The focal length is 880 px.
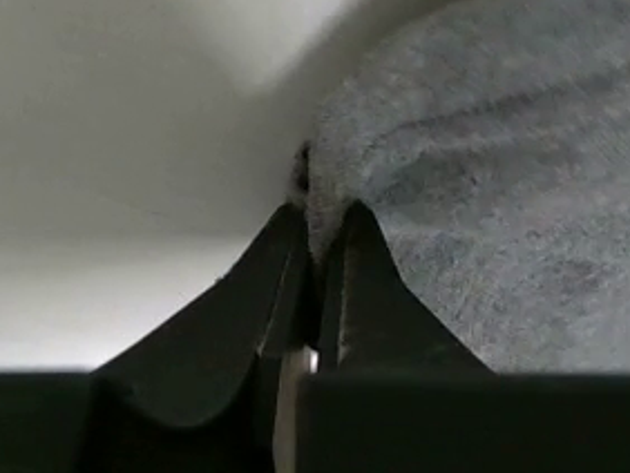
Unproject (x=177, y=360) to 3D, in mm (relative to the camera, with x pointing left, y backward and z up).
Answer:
(13, -85, -12)

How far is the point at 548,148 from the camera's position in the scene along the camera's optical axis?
139mm

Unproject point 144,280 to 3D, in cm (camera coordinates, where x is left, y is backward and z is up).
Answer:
(3.0, -15.8, -0.7)

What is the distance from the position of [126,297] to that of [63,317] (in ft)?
0.04

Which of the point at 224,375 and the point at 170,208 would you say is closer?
the point at 224,375

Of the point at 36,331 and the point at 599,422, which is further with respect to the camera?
the point at 36,331

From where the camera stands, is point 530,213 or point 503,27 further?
point 530,213

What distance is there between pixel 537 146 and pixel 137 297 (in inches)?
2.99

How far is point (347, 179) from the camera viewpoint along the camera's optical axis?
133 millimetres

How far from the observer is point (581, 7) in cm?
11.8

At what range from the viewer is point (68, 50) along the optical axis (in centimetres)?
11.2

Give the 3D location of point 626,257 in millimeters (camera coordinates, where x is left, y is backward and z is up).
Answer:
(-61, -171, -4)

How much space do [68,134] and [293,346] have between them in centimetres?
5.2

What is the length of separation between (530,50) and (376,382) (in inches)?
3.85

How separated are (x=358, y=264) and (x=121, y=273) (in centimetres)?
5.6

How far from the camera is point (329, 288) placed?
0.11 m

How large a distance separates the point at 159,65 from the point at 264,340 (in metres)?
0.05

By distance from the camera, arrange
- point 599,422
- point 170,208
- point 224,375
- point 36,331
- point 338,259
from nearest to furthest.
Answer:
point 599,422 < point 224,375 < point 338,259 < point 170,208 < point 36,331

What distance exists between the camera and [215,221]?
148mm

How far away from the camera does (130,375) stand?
8.0 cm

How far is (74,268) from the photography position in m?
0.15

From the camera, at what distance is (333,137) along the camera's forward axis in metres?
0.13

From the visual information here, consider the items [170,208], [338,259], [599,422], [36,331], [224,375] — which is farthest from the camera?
[36,331]
